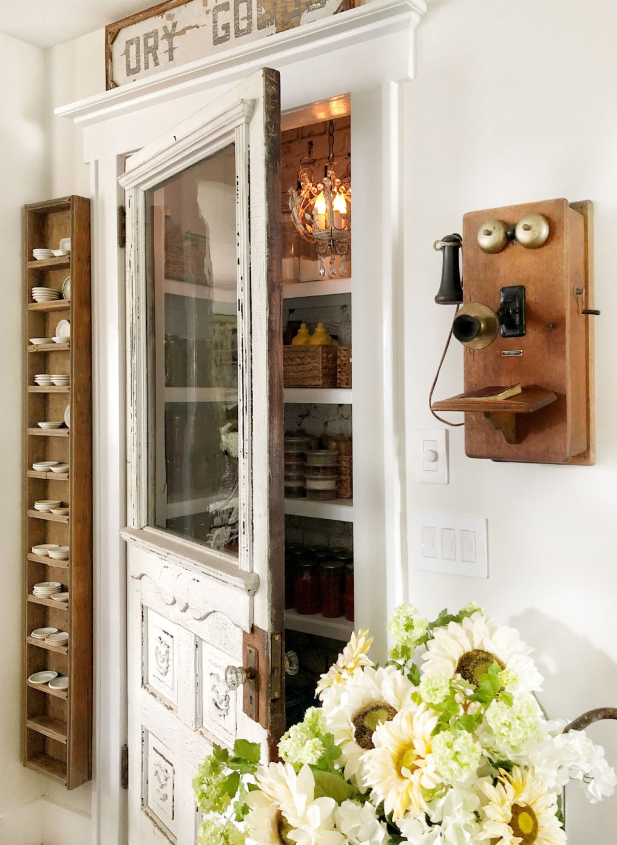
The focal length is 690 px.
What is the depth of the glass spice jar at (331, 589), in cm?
195.1
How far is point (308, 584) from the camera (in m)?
1.992
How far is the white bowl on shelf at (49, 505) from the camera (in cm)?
219.1
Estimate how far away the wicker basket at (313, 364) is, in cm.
192.6
